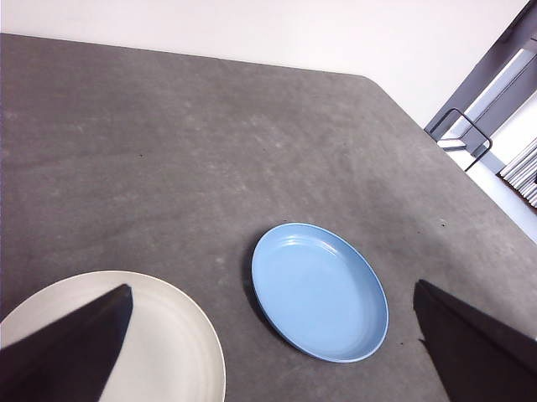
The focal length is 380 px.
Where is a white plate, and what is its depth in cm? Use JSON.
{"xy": [172, 353], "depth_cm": 38.3}
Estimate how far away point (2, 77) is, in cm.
54.0
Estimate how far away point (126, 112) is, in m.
0.60
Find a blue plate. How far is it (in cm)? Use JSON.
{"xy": [319, 288], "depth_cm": 51.6}
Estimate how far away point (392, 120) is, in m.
1.04
